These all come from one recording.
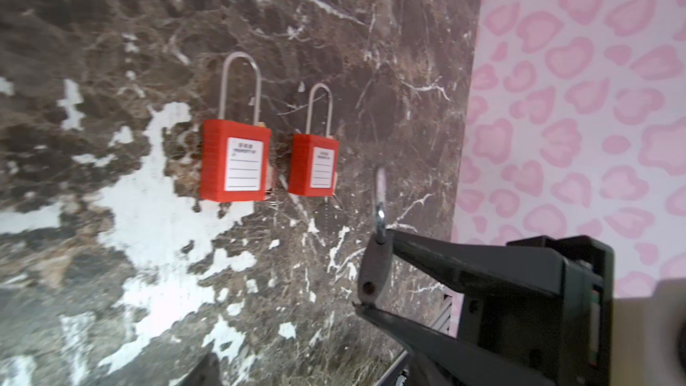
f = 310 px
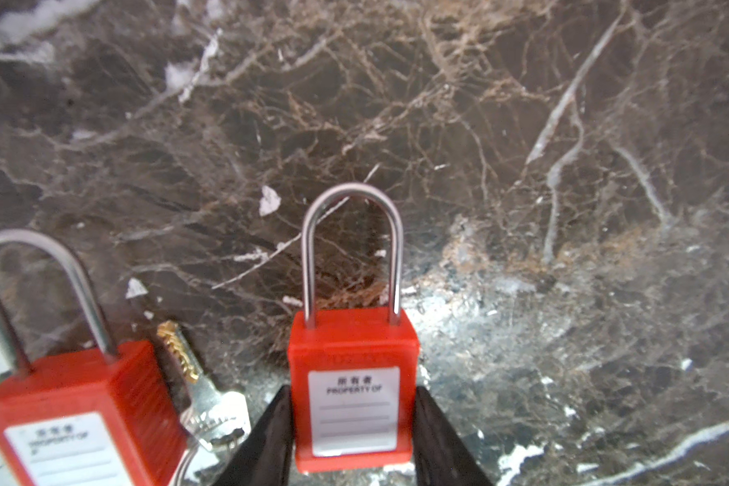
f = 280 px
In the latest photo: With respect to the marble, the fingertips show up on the left side of the frame.
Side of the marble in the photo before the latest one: left.
